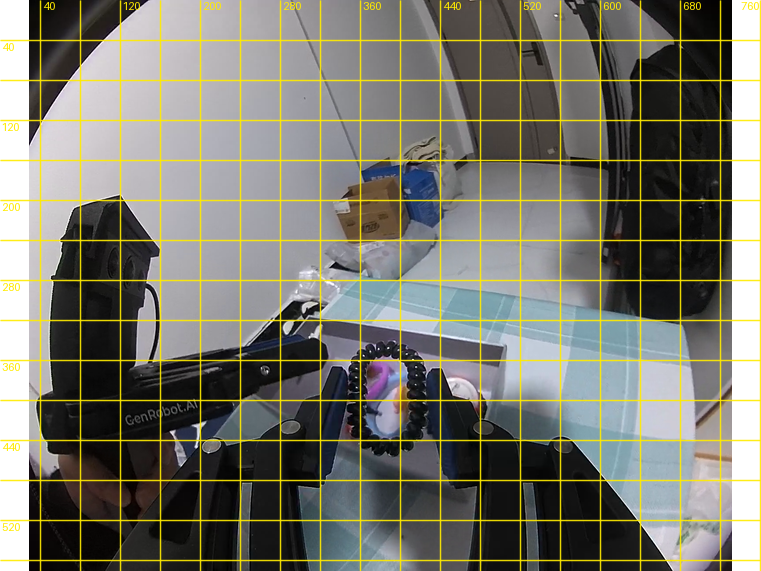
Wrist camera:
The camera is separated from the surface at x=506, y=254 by 1.02 meters.
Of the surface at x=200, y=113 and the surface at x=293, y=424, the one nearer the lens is the surface at x=293, y=424.
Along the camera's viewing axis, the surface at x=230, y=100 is 0.65 meters out.
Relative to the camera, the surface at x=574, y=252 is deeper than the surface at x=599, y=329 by 0.70 meters.
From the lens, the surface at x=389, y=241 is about 1.10 meters away.
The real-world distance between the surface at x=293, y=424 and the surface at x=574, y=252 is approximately 1.17 meters.
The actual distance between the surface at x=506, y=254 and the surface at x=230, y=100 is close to 1.25 meters.
